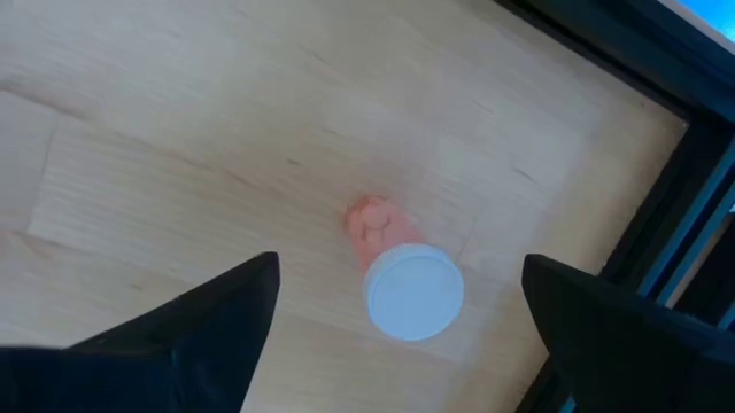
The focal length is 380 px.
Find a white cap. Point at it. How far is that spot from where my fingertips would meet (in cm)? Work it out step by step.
Where the fingertips would meet: pixel (404, 269), depth ≈ 10.9 cm
White cap: pixel (415, 282), depth ≈ 9.5 cm
Ahead = object depth - fingertip depth = 9.5 - 10.9 = -1.4 cm
Right of the fingertips ≈ 0.1 cm
Down from the fingertips ≈ 0.1 cm
Distance = sqrt(ahead^2 + right^2 + down^2) = sqrt((-1.4)^2 + 0.1^2 + 0.1^2) = 1.4 cm
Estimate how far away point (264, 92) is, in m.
0.132
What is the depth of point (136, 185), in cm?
13.3
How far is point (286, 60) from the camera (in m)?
0.130
